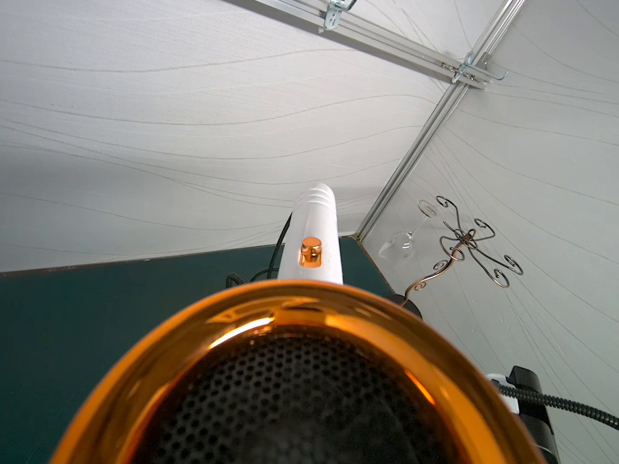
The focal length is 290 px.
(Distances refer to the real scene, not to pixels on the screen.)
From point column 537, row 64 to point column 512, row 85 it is 5.4 cm.
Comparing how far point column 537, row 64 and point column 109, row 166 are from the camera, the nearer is point column 109, row 166.
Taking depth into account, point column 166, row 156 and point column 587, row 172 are 83.7 cm apart.
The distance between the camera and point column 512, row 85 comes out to 71.2 cm.
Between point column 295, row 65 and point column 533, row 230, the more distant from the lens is point column 533, row 230.
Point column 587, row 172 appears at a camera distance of 62.4 cm.
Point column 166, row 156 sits 52.8 cm from the camera.
